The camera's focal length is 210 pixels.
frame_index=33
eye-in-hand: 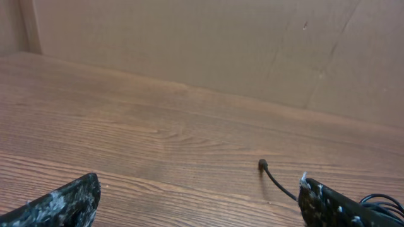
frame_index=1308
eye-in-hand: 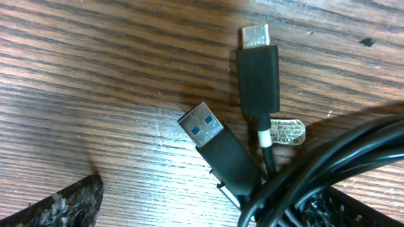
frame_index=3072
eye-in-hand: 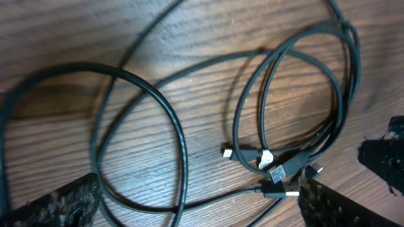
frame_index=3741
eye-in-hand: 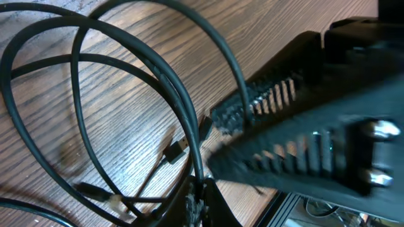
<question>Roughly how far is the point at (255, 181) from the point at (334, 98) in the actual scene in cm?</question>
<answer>4.7 centimeters</answer>
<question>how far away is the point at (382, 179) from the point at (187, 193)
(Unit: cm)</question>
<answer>7.0 centimeters</answer>
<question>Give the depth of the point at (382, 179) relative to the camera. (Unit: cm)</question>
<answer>7.3 centimeters</answer>
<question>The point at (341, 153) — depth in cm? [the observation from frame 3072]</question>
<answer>21.4 centimeters</answer>
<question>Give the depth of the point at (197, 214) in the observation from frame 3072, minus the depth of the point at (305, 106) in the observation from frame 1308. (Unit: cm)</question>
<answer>9.5 centimeters</answer>
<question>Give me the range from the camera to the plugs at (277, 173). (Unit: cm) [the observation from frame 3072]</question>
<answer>17.4 centimeters</answer>
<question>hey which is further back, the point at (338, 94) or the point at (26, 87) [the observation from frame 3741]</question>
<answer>the point at (26, 87)</answer>
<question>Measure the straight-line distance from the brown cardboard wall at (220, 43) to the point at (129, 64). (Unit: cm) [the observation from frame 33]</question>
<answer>26.7 centimeters</answer>
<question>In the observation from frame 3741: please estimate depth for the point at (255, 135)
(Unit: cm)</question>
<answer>8.0 centimeters</answer>
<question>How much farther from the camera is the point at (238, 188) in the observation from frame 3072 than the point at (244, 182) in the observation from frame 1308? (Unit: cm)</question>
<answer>9.9 centimeters</answer>
